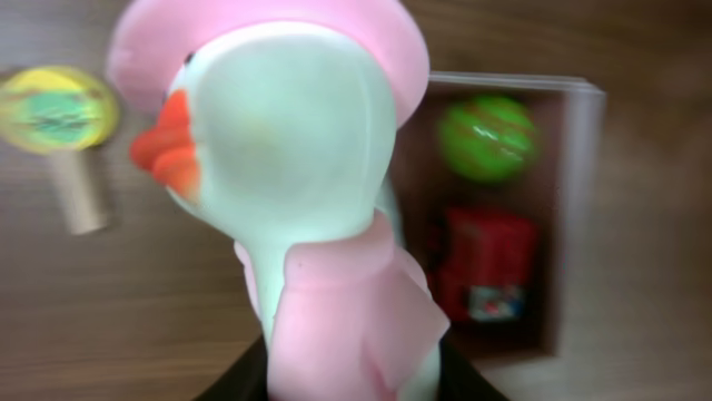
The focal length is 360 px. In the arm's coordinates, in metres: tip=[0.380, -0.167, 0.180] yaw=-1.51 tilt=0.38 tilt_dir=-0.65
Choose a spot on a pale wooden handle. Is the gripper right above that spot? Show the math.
Pale wooden handle: pixel (85, 207)
Going straight down, the gripper lands at: (293, 203)
Offset right in the picture ≈ -0.134 m
Offset up in the picture ≈ 0.004 m
Picture right, in the arm's axes = (cos(yaw), sin(yaw)) = (cos(-1.51), sin(-1.51)) = (0.061, -0.998)
Picture up, in the arm's axes = (-sin(yaw), cos(yaw)) = (0.998, 0.061)
Move = offset right * picture right + offset up * picture up = -0.134 * (0.061, -0.998) + 0.004 * (0.998, 0.061) = (-0.004, 0.134) m
New position = tip + move = (0.380, -0.167) + (-0.004, 0.134) = (0.376, -0.033) m
Length of the move = sqrt((-0.004)^2 + 0.134^2) = 0.134 m
Lined up (within 0.02 m)? 0.134 >= 0.02, so no
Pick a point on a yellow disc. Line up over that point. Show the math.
Yellow disc: pixel (58, 105)
Going straight down, the gripper lands at: (293, 203)
Offset right in the picture ≈ -0.139 m
Offset up in the picture ≈ 0.068 m
Picture right, in the arm's axes = (cos(yaw), sin(yaw)) = (cos(-1.51), sin(-1.51)) = (0.061, -0.998)
Picture up, in the arm's axes = (-sin(yaw), cos(yaw)) = (0.998, 0.061)
Move = offset right * picture right + offset up * picture up = -0.139 * (0.061, -0.998) + 0.068 * (0.998, 0.061) = (0.059, 0.143) m
New position = tip + move = (0.380, -0.167) + (0.059, 0.143) = (0.439, -0.024) m
Length of the move = sqrt(0.059^2 + 0.143^2) = 0.155 m
Already lined up (within 0.02 m)? 0.155 >= 0.02, so no
